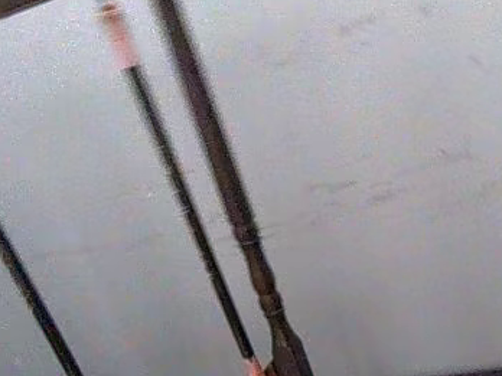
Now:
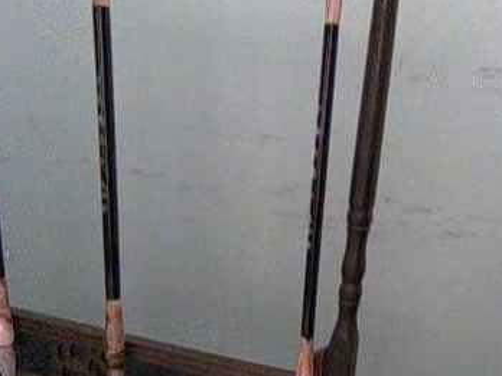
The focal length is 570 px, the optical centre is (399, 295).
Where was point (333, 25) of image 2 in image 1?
[132, 67]
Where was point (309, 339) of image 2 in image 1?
[251, 358]
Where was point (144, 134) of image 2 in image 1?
[76, 213]
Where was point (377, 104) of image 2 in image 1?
[210, 122]
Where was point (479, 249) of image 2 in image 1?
[413, 201]
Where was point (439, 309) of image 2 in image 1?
[401, 270]
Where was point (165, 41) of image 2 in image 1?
[52, 121]
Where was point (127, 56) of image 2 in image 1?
[29, 149]
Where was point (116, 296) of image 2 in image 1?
out of view
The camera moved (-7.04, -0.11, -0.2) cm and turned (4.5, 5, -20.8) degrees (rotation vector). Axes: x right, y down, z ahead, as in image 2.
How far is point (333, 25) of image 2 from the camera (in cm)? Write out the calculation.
In image 1: (132, 67)
Lens distortion: small
With the camera's turn undone = (132, 67) rotated by (-4.5, -5, 20.8) degrees = (173, 21)
Shift in x = 173 - 333 = -160 px
Pixels from centre = 173 - 399 = -226 px
Depth = (focal length * move right - pixels from centre * move ahead) / shift = (570 * (-7.04) - (-226) * (-0.2)) / (-160) = (-4012.8 - 45.2) / (-160) = -4058 / (-160) = 25.4 cm
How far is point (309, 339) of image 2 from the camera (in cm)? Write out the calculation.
In image 1: (251, 358)
Lens distortion: small
With the camera's turn undone = (251, 358) rotated by (-4.5, -5, 20.8) degrees = (175, 337)
Shift in x = 175 - 309 = -134 px
Pixels from centre = 175 - 399 = -224 px
Depth = (focal length * move right - pixels from centre * move ahead) / shift = (570 * (-7.04) - (-224) * (-0.2)) / (-134) = (-4012.8 - 44.8) / (-134) = -4057.6 / (-134) = 30.3 cm
